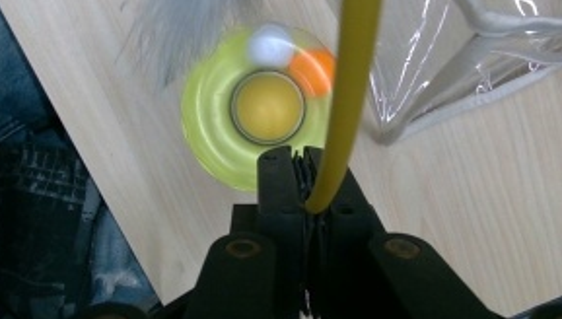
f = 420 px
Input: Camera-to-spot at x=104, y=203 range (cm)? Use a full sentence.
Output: Seen from the camera, the spot at x=104, y=203 lies at a depth of 37.6 centimeters.
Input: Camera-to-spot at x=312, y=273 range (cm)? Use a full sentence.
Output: Seen from the camera, the spot at x=312, y=273 lies at a depth of 8.8 centimeters.
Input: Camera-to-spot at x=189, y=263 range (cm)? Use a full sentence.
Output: Seen from the camera, the spot at x=189, y=263 lies at a depth of 38.8 centimeters.
